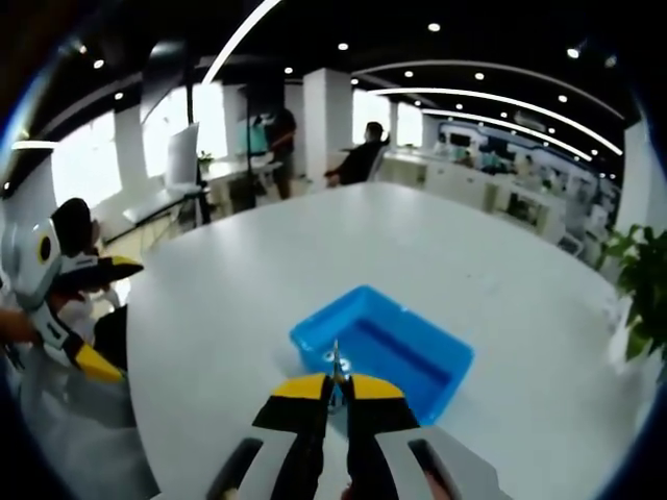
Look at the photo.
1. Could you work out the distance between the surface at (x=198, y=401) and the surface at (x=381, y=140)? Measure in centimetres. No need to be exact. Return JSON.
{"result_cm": 196}
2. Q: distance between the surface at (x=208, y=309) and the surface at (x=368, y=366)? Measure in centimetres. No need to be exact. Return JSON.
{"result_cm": 26}
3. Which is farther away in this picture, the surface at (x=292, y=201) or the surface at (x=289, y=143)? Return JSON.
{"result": "surface at (x=289, y=143)"}
